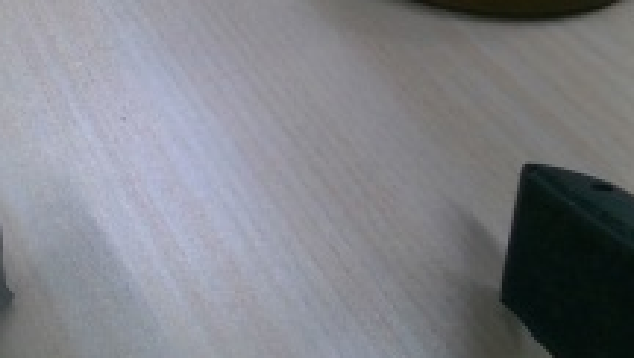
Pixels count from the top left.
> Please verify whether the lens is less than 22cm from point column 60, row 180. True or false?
true
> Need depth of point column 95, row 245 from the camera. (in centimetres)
Roughly 10cm.
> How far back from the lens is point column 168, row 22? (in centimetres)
I'd say 13cm.
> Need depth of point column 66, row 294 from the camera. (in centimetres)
Roughly 10cm from the viewpoint.
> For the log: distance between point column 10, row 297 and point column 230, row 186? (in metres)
About 0.04m apart.
